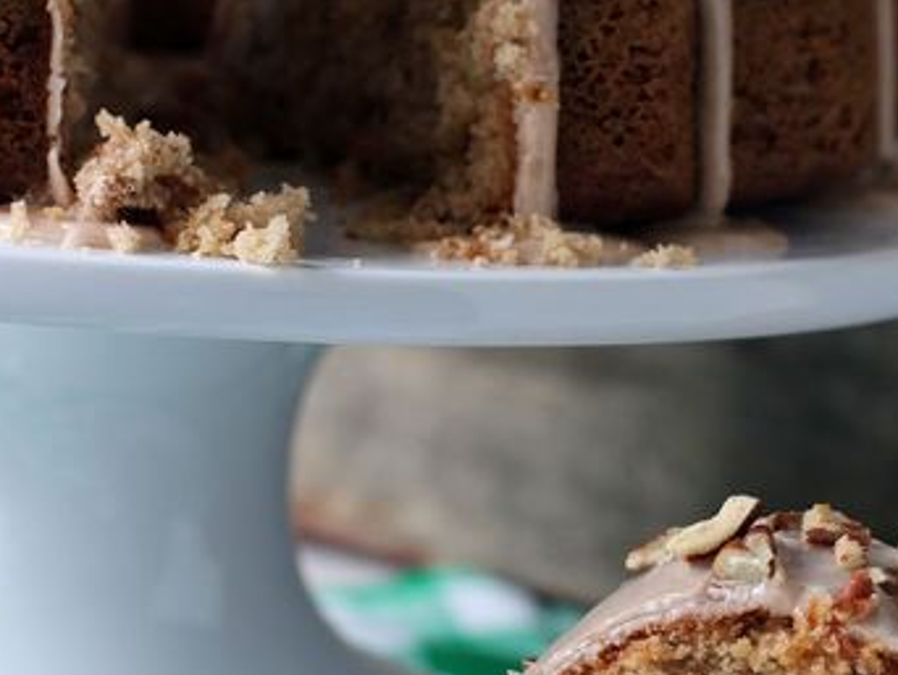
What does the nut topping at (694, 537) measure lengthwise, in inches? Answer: about 0.7 inches
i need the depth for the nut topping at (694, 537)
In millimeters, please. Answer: about 523 millimeters
